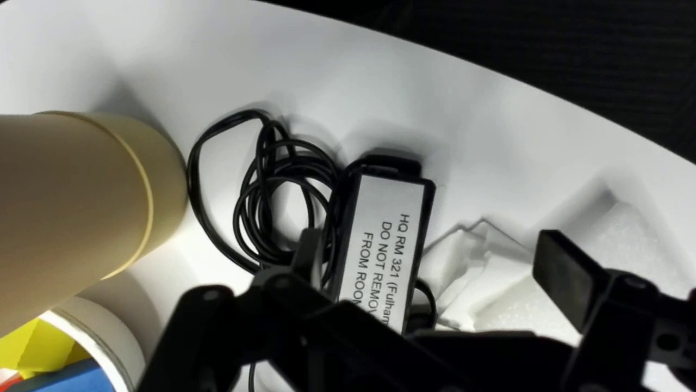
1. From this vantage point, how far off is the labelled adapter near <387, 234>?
Around 23.7 cm
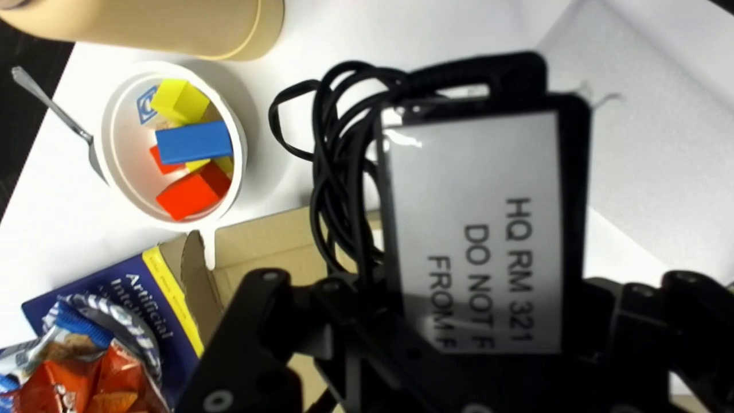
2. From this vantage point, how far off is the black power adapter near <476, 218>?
Around 10.7 cm
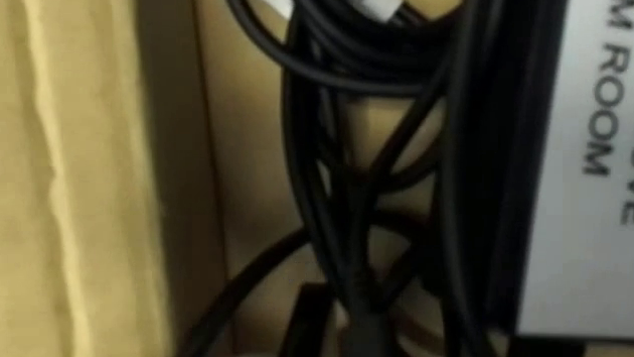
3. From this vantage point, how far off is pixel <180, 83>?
Around 15.7 cm
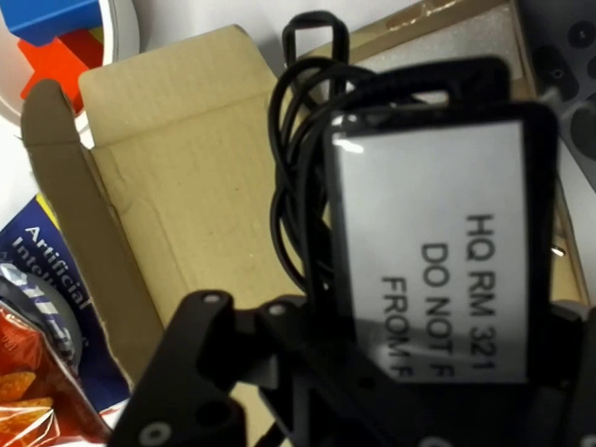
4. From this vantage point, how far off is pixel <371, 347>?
Around 11.8 cm
